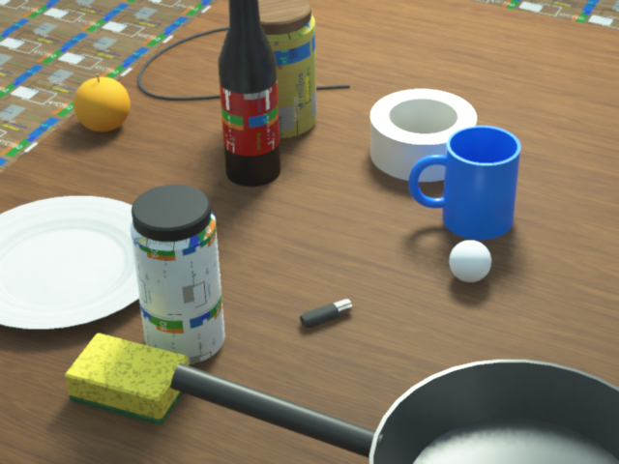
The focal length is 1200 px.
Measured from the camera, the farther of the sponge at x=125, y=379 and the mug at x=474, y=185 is the mug.
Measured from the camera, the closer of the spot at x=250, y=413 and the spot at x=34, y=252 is the spot at x=250, y=413.
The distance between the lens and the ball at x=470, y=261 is 1130 mm.
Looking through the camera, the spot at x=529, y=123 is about 1386 mm away.
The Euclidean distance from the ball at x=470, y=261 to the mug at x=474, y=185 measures 85 mm.
